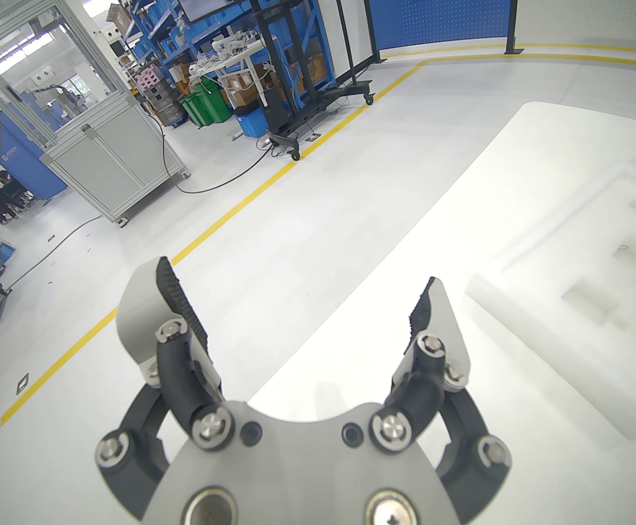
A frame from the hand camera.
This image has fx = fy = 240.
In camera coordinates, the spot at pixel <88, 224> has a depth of 272 centimeters.
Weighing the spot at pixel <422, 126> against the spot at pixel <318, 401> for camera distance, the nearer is the spot at pixel <318, 401>.
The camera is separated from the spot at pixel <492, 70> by 190 centimeters.
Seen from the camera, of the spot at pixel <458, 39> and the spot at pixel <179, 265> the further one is the spot at pixel <458, 39>.
